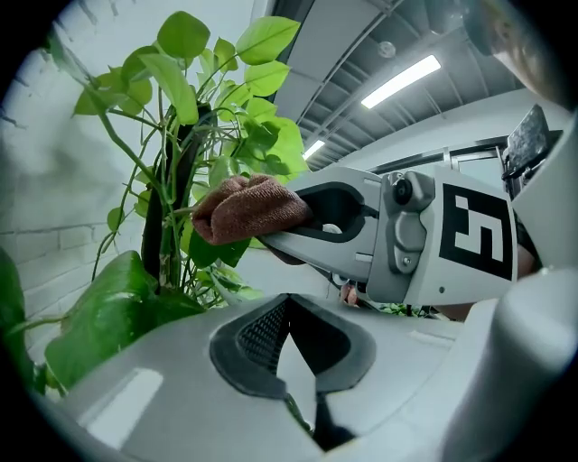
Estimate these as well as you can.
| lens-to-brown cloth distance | 8.1 cm |
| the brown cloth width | 4.3 cm |
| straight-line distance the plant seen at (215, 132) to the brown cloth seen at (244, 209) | 31.1 cm |
